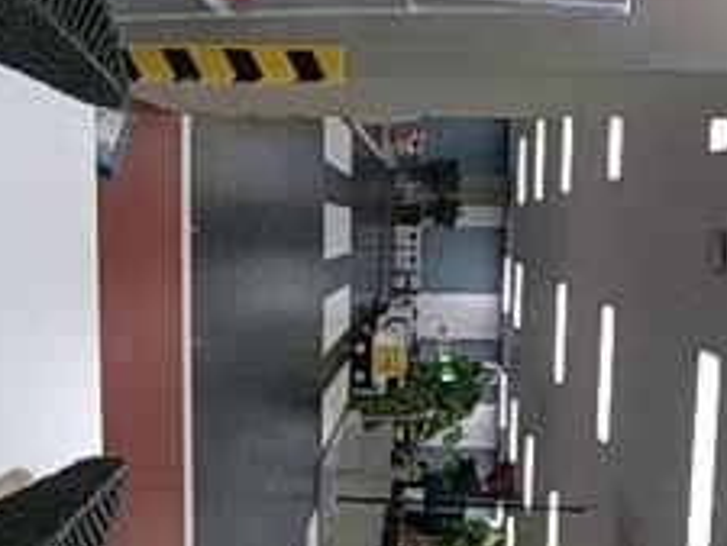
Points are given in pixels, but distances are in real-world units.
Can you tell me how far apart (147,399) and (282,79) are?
135.6cm

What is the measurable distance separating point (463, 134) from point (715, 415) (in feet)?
29.219

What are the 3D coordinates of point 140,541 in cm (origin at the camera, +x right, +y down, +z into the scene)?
(-83.9, 101.6, 267.8)

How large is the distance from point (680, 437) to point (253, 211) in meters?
3.066

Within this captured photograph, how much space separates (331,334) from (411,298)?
206.28 inches

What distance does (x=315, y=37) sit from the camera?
2067 millimetres

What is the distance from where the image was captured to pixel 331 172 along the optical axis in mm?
7039

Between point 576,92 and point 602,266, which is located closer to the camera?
point 576,92

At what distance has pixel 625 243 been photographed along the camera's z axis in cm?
587.2

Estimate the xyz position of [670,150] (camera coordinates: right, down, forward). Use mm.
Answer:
(2131, -852, 4733)

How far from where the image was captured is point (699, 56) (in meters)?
1.938

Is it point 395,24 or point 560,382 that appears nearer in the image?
point 395,24

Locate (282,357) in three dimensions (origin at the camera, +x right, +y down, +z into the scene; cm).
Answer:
(-56.3, 59.8, 500.9)

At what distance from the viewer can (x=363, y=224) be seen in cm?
965.2

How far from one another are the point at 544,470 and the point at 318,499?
4.162 metres

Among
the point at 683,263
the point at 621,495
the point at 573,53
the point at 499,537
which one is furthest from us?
the point at 499,537

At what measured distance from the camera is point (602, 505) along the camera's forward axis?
20.954ft

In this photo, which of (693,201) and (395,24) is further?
(693,201)

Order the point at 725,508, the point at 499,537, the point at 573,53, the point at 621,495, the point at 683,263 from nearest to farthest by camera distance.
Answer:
1. the point at 573,53
2. the point at 725,508
3. the point at 683,263
4. the point at 621,495
5. the point at 499,537

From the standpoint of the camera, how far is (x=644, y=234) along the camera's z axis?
531.6 cm

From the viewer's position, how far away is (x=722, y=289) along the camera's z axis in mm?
3800

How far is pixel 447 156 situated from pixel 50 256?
11905mm

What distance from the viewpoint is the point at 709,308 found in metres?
3.968
